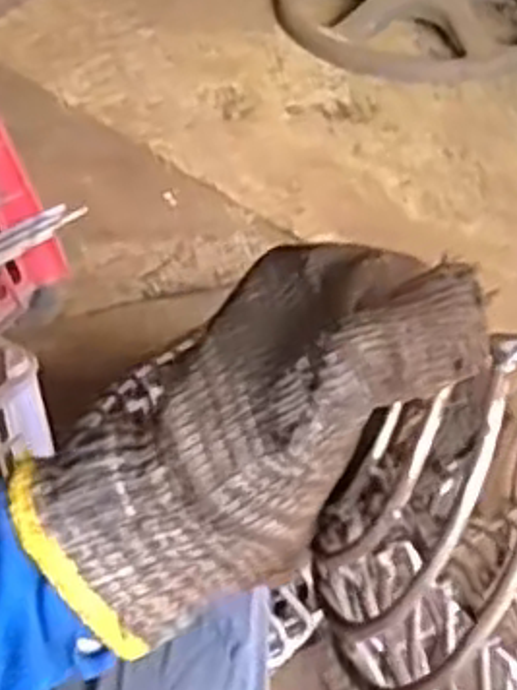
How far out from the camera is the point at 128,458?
33.9 cm

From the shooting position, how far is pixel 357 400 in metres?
0.303

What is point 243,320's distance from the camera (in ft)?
1.082

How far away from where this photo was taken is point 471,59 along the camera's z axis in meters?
1.593

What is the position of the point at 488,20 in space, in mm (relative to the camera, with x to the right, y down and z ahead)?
(369, -520, 1659)

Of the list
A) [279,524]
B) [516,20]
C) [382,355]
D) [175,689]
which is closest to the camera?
[382,355]

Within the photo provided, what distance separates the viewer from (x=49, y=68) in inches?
62.26

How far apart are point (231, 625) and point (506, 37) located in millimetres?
1326

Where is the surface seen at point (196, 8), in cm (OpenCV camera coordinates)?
(-10.1, -54.3, 170.6)

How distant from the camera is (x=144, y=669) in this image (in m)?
0.518

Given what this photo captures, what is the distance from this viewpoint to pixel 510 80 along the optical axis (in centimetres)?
156.4

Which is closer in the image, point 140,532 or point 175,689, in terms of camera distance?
point 140,532

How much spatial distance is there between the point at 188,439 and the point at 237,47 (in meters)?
1.394

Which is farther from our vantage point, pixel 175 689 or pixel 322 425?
pixel 175 689

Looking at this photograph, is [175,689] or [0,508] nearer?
[0,508]

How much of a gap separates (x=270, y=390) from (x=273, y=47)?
139.5cm

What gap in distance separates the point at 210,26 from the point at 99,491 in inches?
56.50

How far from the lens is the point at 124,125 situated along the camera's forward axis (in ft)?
4.878

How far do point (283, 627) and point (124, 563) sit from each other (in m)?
0.598

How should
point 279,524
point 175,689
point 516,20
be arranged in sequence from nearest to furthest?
point 279,524 → point 175,689 → point 516,20

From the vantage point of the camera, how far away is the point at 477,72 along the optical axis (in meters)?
1.578

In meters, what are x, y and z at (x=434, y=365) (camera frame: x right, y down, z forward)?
(0.047, 0.005, 0.289)

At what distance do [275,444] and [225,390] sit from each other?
0.077 feet
